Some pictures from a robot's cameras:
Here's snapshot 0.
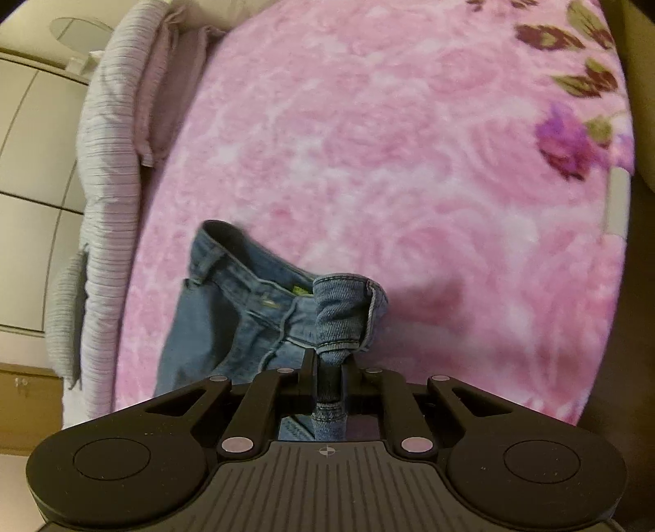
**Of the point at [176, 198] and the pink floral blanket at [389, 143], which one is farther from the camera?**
the point at [176, 198]

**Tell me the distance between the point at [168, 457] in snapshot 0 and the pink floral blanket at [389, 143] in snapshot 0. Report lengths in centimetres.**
approximately 28.0 centimeters

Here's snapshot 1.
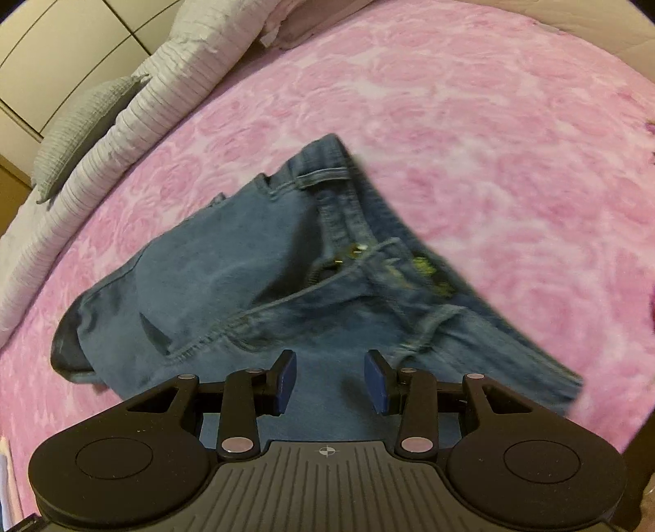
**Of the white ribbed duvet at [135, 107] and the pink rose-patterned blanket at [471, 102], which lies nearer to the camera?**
the pink rose-patterned blanket

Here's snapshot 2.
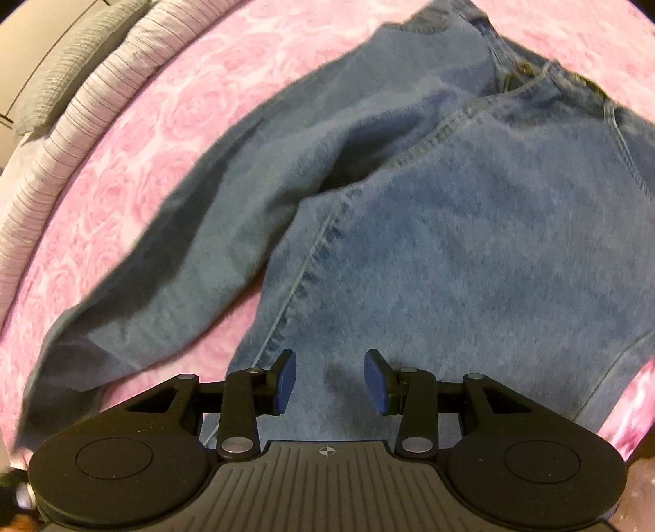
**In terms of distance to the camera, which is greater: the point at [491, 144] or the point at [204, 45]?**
the point at [204, 45]

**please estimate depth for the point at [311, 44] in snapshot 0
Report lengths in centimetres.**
approximately 35.9 centimeters

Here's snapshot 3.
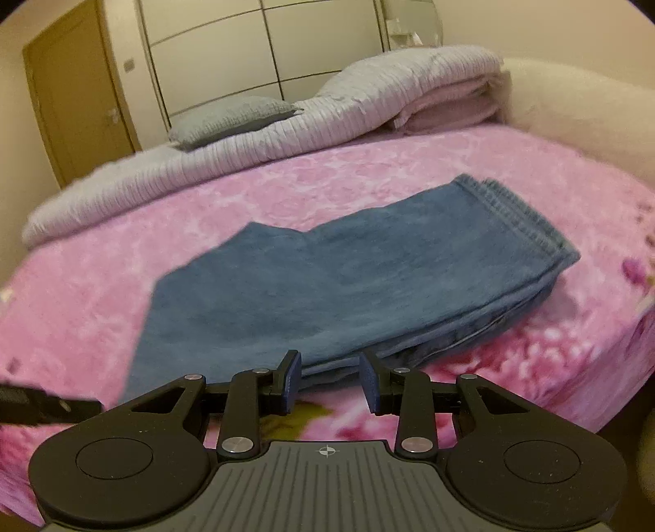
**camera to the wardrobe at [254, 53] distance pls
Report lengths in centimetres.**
approximately 160.8 centimeters

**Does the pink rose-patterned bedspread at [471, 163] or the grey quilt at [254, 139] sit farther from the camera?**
the grey quilt

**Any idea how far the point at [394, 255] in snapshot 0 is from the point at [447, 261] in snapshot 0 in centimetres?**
approximately 4.4 centimeters

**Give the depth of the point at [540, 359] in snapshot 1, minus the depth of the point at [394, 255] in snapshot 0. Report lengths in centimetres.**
-6.6 centimeters

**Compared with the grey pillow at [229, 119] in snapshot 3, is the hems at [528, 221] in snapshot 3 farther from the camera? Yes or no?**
no

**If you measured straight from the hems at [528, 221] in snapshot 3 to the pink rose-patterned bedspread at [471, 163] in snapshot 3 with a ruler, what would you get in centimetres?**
approximately 36.7 centimeters

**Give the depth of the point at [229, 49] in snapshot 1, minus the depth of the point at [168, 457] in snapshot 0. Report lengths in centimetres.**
42.1 centimeters

